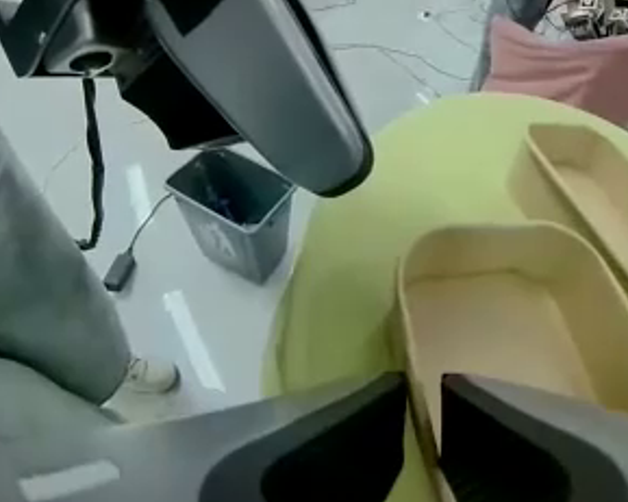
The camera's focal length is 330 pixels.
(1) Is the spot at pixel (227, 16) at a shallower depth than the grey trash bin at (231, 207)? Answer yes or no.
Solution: yes
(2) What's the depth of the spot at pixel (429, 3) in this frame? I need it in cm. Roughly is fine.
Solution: 260 cm
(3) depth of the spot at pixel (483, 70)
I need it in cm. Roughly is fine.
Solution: 123 cm
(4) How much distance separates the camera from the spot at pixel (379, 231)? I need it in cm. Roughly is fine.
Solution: 21 cm
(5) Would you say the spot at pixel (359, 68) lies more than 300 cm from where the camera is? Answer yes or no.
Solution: no
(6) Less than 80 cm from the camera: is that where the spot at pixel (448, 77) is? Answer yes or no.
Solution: no
